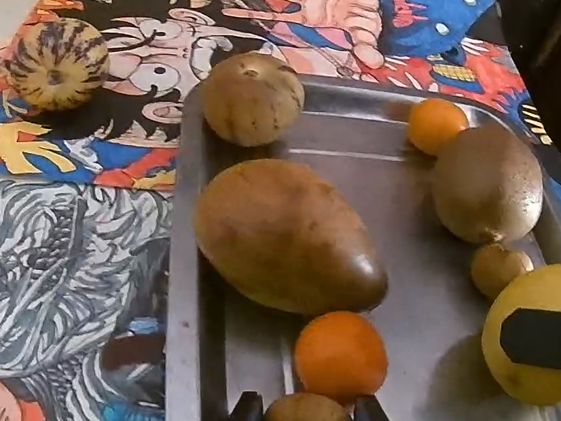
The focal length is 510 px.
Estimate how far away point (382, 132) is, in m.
0.27
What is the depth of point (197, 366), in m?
0.16
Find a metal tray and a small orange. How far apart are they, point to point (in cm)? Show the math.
Metal tray: pixel (229, 345), depth ≈ 18.1 cm
Small orange: pixel (339, 357), depth ≈ 16.3 cm
Difference across the image ≈ 3.8 cm
Depth difference = 18.1 - 16.3 = 1.8 cm
Total distance = √(difference across the image² + depth difference²) = √(3.8² + 1.8²) = 4.2 cm
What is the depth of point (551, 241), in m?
0.24
